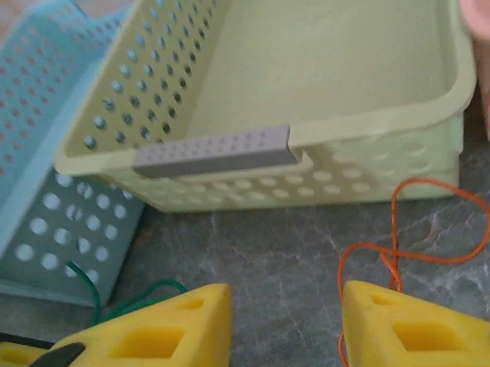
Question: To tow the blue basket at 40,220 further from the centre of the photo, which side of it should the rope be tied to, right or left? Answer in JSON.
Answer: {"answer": "left"}

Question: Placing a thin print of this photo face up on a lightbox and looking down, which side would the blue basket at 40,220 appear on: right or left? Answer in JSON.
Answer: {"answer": "left"}

